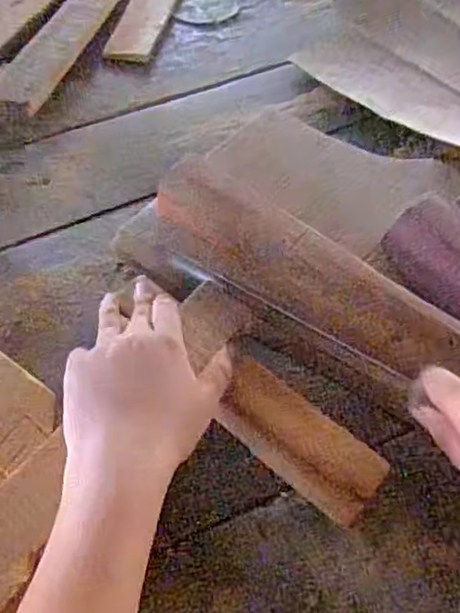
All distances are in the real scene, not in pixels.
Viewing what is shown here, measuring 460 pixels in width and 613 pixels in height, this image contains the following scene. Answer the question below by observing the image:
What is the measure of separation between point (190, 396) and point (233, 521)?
0.103m

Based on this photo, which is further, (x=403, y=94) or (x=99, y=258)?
(x=403, y=94)

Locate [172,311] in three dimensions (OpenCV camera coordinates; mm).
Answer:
(-38, 3, 381)

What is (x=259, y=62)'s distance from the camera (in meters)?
0.690

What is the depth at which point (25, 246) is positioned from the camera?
19.92 inches

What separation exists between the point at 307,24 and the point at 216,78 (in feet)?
0.520

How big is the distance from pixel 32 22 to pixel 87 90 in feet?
0.530

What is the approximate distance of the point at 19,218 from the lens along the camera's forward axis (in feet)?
1.715

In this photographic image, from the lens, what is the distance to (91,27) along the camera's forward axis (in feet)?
2.216

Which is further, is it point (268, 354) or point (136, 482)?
point (268, 354)

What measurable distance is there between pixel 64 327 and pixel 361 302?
22.7cm

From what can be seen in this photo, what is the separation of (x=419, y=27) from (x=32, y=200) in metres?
0.533

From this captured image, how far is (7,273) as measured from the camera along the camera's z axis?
0.485 m

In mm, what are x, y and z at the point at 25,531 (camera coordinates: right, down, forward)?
(-104, 115, 289)

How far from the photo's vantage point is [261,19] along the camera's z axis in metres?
0.752

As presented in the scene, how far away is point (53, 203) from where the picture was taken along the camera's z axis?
1.755 feet

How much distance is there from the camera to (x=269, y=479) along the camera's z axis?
0.394 meters

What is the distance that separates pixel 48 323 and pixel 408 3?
2.110ft

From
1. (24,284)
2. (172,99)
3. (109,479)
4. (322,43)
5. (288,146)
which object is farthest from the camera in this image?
(322,43)

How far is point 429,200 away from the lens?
0.495 metres

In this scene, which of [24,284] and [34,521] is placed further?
[24,284]

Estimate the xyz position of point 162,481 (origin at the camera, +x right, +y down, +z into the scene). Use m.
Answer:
(-0.035, 0.092, 0.299)

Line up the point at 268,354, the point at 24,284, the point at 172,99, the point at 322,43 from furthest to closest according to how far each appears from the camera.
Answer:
the point at 322,43 → the point at 172,99 → the point at 24,284 → the point at 268,354
